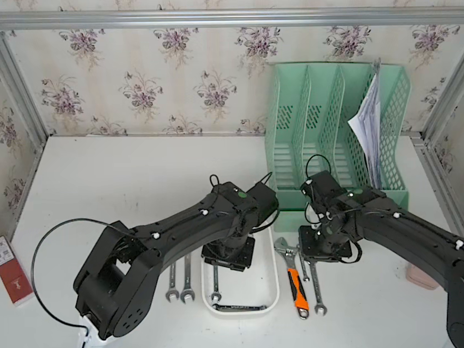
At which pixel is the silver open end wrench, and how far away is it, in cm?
(320, 306), 89.3 cm
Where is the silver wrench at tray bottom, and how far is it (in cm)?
(220, 307), 89.2 cm
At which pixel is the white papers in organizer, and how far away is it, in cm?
(366, 121), 88.3 cm
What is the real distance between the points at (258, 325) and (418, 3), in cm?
84.2
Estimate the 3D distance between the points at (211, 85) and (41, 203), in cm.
55.9
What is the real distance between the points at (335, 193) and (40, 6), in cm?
80.1
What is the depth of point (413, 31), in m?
1.031
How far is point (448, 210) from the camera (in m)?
1.090
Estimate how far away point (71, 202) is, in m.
1.077
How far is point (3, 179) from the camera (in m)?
1.073
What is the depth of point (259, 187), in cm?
77.5
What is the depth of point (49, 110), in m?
1.191
